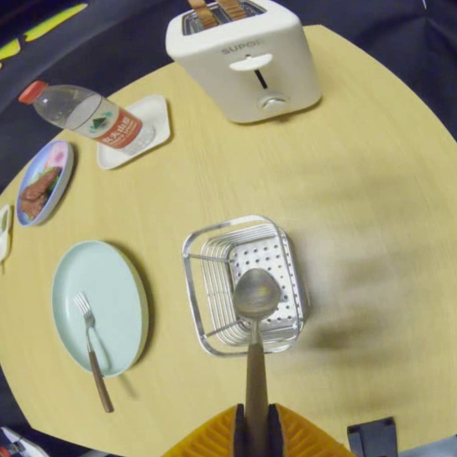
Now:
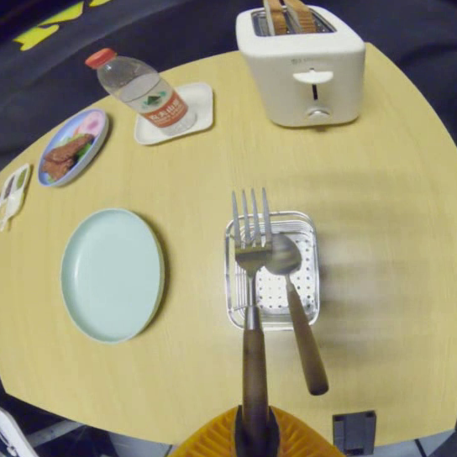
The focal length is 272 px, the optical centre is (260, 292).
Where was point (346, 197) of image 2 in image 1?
[323, 188]
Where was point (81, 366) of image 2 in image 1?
[90, 399]
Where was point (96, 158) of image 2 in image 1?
[67, 190]
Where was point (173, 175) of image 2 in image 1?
[140, 194]
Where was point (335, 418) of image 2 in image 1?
[350, 429]
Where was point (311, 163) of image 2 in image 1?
[278, 157]
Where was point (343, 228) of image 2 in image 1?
[327, 225]
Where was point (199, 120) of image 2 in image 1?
[158, 134]
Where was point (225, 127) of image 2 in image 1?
[184, 136]
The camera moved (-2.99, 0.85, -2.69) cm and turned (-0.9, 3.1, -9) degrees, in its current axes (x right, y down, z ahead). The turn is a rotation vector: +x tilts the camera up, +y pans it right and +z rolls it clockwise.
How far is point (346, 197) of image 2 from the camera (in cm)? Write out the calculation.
Match in image 1: (323, 188)
Lens distortion: too large to triangulate
Depth ~ 28.6 cm
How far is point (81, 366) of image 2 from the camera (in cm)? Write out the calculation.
Match in image 1: (90, 399)
Lens distortion: too large to triangulate
Depth ~ 36.7 cm
